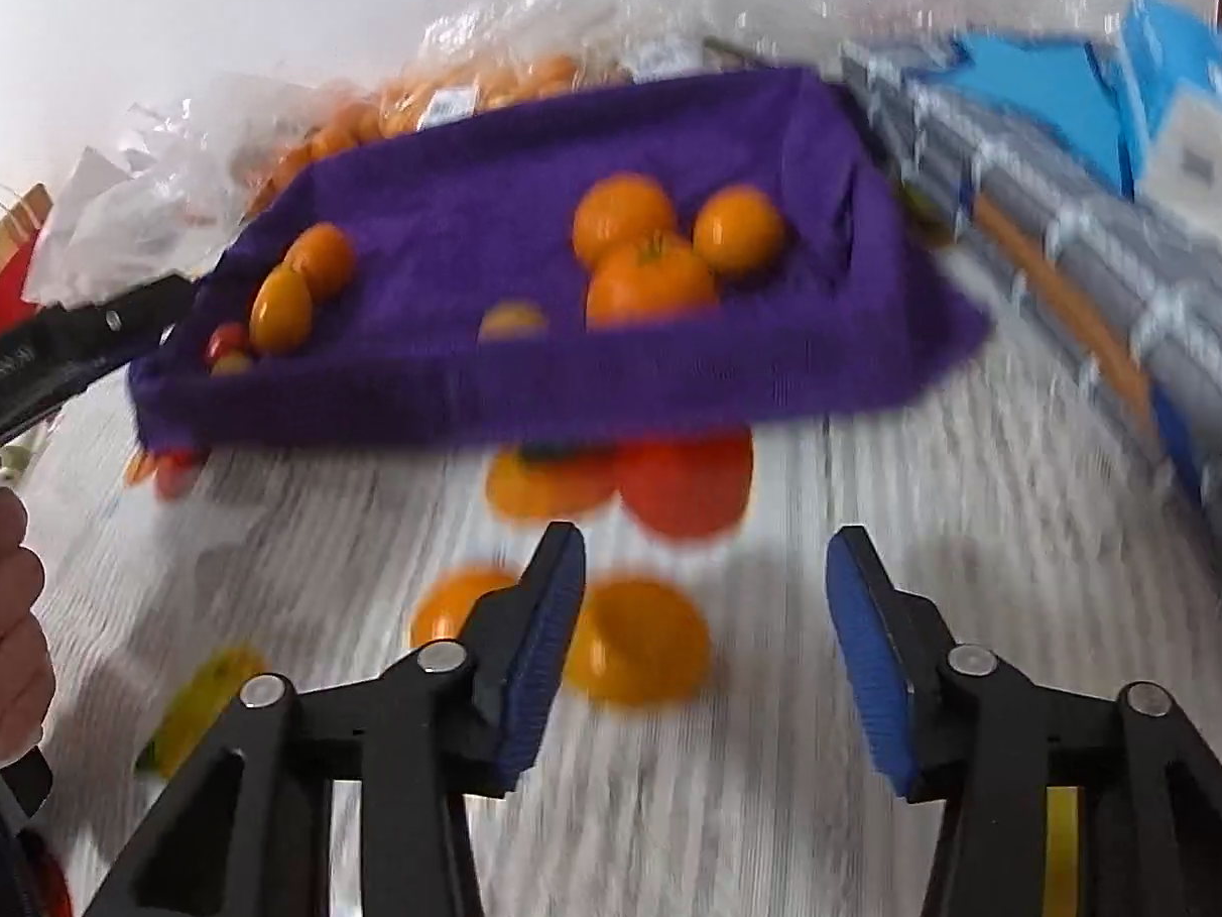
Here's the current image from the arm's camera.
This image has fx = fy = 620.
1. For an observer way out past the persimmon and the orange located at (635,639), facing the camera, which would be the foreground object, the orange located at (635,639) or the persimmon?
the persimmon
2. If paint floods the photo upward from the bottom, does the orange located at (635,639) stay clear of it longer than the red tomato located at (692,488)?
no
